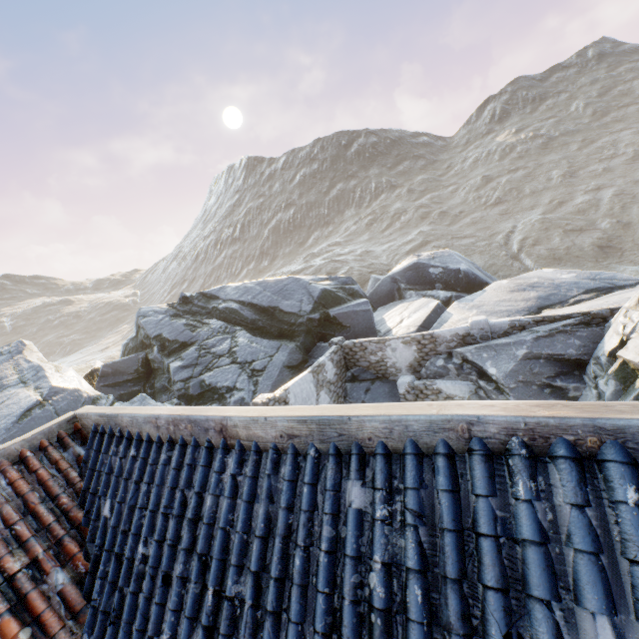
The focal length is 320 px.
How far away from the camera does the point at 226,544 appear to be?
238cm

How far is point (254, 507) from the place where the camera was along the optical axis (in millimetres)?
2395

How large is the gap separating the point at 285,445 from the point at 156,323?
18897 millimetres

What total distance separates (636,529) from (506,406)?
2.08 ft

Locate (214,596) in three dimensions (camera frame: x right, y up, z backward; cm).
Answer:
(-74, -196, -226)

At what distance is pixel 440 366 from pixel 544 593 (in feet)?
42.5

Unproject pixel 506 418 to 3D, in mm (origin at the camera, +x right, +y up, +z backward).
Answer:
(961, -510, -1640)

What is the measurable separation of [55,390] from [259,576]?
53.8ft

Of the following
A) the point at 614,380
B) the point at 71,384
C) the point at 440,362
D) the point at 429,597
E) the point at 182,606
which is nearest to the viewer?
the point at 429,597

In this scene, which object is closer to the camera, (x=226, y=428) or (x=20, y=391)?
(x=226, y=428)

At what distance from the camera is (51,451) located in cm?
375

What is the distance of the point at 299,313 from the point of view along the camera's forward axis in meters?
18.1

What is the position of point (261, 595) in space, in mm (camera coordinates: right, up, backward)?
(-385, -1818, -2104)

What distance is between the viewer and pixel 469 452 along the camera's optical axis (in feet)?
5.69

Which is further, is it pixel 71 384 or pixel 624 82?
pixel 624 82

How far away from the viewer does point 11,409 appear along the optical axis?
13031 mm

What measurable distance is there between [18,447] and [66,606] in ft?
5.79

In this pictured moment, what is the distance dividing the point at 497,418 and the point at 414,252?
4514 centimetres

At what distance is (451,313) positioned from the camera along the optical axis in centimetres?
1717

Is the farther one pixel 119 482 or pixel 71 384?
pixel 71 384

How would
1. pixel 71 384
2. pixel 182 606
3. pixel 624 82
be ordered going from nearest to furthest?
pixel 182 606, pixel 71 384, pixel 624 82

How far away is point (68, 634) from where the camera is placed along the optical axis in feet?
9.06

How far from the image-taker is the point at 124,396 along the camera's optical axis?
18.5m
